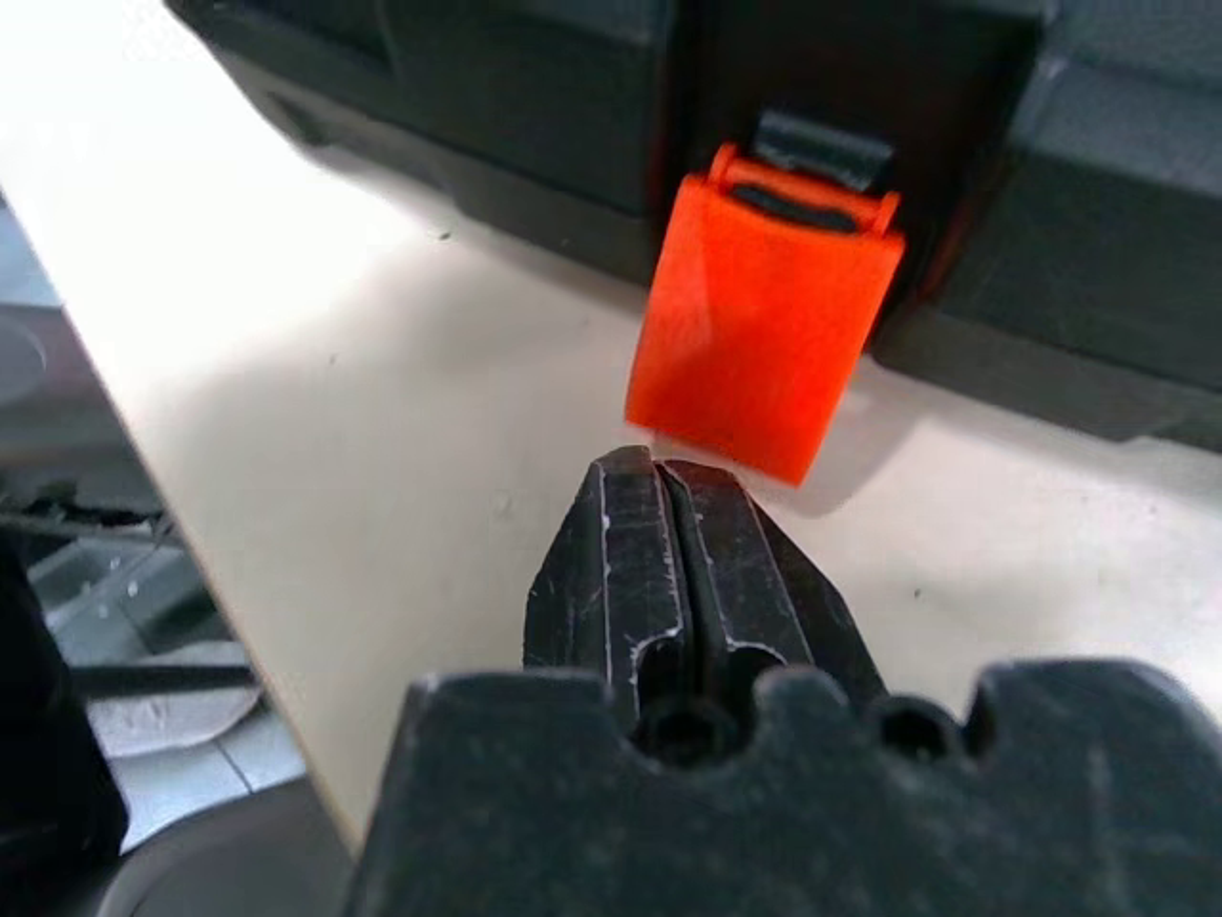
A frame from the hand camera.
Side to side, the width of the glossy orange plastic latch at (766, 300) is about 2.8 cm.
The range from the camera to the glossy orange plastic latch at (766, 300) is 9.4 cm.
